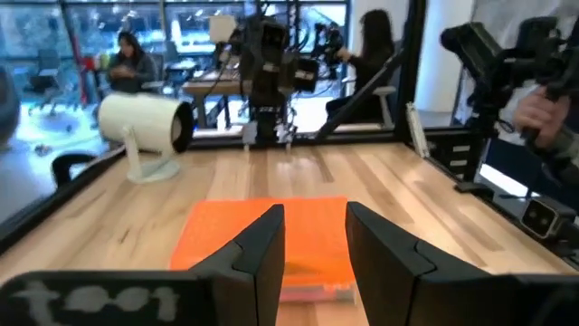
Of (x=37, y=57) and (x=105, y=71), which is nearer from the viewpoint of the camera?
(x=105, y=71)

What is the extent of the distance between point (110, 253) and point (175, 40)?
3.969 meters

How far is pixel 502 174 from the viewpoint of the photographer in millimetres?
2498

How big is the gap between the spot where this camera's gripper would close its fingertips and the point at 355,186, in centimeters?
46.9

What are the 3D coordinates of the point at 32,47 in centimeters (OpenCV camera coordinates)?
(-332.4, -151.9, 371.9)

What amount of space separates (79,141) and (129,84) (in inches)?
36.28

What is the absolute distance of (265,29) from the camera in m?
0.534

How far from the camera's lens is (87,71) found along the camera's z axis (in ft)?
11.169

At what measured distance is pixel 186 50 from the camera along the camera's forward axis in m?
3.759

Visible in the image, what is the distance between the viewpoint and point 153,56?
293.5 centimetres

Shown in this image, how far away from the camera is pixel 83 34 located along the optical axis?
12.228ft

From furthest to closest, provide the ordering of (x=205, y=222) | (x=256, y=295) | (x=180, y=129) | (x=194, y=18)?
(x=194, y=18) → (x=180, y=129) → (x=205, y=222) → (x=256, y=295)

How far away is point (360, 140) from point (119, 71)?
2.724m

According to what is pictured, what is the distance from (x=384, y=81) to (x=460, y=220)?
0.399 m

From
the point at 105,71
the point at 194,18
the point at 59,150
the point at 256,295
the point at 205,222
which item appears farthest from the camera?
the point at 194,18

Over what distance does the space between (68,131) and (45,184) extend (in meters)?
1.323

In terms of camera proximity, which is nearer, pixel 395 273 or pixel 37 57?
pixel 395 273

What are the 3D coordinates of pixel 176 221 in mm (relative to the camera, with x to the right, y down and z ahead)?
(-180, 87, 460)

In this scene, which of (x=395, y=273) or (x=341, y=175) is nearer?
(x=395, y=273)

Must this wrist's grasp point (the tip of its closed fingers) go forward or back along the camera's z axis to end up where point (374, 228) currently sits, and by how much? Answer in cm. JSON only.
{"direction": "back", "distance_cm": 2.8}

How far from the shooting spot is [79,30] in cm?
370.8

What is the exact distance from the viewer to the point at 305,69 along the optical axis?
552mm

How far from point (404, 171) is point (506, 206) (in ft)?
0.625

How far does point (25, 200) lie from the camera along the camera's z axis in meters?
2.037

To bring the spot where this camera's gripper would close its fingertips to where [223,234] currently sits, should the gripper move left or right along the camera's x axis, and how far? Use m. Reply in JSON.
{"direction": "left", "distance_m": 0.087}

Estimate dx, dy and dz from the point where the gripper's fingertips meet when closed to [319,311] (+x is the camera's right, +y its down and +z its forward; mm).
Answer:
(19, 131, 193)

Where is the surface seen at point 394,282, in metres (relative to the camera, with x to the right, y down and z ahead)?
(0.024, 0.027, 0.068)
